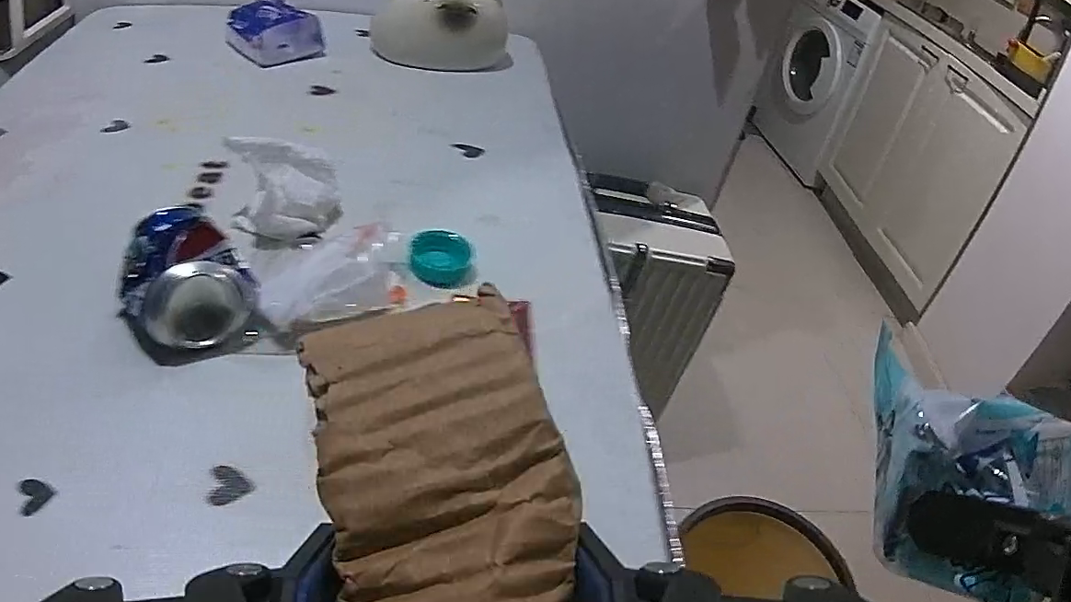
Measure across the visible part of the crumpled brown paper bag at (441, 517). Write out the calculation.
Real span ~ 4.7 cm
Endpoints: (337, 532), (581, 497)
Apparent span = sqrt((581 - 337)**2 + (532 - 497)**2) = 246 px
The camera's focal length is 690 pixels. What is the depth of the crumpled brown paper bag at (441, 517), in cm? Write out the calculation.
Distance from the camera = focal length * real span / apparent span = 690 * 4.7 / 246 = 13.2 cm
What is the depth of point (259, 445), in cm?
38.8
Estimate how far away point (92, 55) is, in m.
0.746
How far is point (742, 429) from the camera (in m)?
1.519
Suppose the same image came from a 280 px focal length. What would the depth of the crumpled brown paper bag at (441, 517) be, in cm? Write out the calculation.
Distance from the camera = focal length * real span / apparent span = 280 * 4.7 / 246 = 5.3 cm
